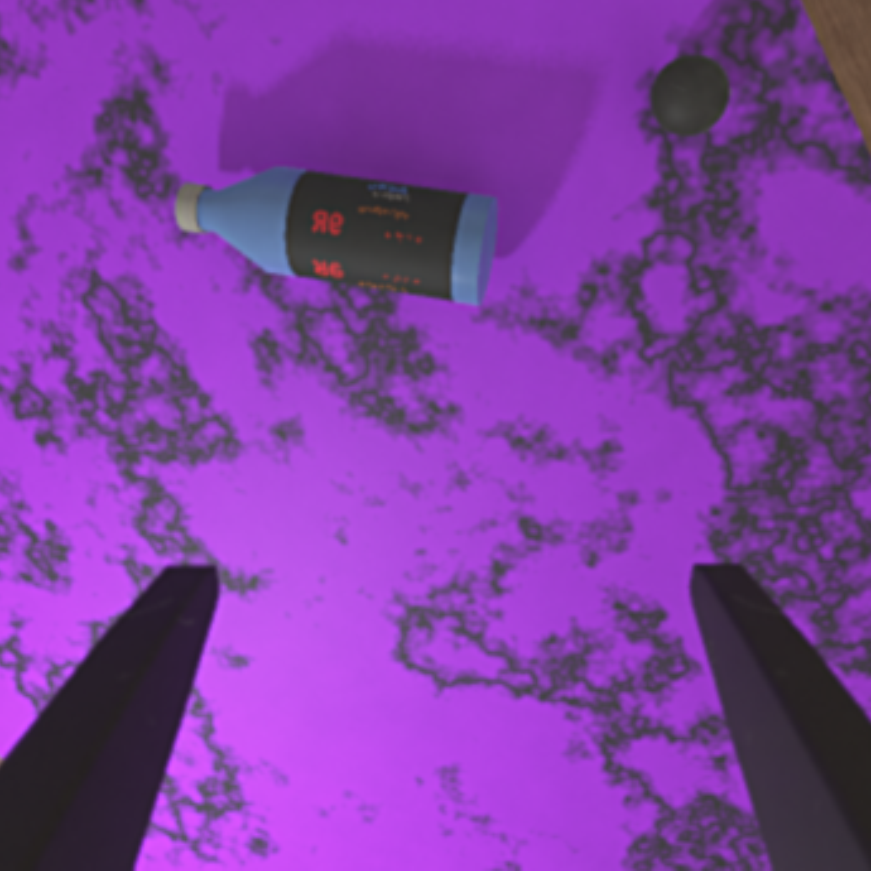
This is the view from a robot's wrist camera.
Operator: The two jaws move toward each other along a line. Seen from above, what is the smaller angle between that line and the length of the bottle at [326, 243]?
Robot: 6 deg
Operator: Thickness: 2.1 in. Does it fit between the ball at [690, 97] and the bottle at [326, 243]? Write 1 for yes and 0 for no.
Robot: 1
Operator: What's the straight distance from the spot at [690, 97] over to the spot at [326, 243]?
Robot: 8.5 in
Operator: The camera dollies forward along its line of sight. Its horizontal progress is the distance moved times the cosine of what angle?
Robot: 61 deg
